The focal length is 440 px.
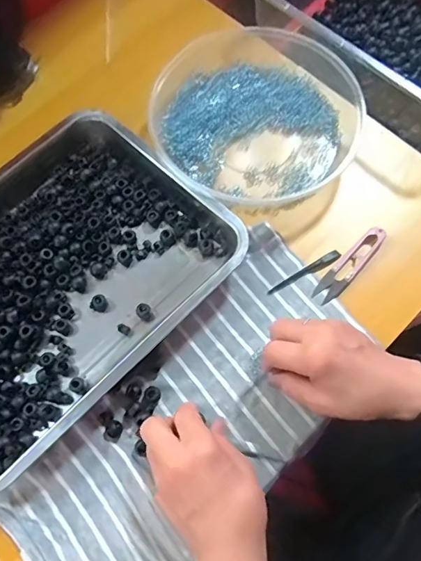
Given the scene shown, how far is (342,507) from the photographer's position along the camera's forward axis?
55.0cm

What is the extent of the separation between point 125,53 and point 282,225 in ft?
0.954

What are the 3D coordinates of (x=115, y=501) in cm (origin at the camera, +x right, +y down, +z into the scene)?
(-8.6, 20.0, 38.0)

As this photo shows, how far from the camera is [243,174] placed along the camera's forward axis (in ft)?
1.651

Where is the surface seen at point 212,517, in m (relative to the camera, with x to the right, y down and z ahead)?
(0.002, 0.176, 0.312)

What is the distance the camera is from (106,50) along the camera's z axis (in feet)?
1.847

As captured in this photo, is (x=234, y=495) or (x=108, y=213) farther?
(x=108, y=213)

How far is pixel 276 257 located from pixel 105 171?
0.692 feet

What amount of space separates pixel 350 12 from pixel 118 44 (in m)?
0.327

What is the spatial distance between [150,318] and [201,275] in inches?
2.73

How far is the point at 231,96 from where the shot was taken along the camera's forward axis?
0.527 m

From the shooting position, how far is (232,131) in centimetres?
51.6

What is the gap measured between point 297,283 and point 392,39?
384mm

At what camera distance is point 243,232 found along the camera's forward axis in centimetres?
43.4

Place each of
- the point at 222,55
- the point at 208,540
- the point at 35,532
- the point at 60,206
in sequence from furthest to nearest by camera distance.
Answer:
the point at 222,55, the point at 60,206, the point at 35,532, the point at 208,540

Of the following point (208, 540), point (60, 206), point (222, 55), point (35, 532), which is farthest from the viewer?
point (222, 55)

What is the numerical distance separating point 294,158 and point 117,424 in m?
0.342

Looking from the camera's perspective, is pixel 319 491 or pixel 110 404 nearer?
pixel 110 404

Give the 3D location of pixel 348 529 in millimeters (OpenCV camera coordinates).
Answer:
(176, 316, 534)

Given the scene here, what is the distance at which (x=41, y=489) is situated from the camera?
382mm

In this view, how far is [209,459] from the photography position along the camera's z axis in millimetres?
321

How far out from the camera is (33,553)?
1.187 ft
